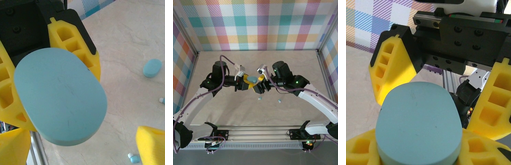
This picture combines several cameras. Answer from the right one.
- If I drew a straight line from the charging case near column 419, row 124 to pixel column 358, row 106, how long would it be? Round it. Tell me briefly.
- 17 inches
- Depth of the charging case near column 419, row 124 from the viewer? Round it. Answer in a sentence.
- Its depth is about 3 inches.
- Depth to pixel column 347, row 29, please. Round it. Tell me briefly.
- About 27 inches from the camera.
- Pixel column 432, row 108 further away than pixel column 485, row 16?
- No.
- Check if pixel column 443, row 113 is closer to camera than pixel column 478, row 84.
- Yes.
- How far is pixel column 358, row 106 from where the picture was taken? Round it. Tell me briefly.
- Roughly 17 inches.
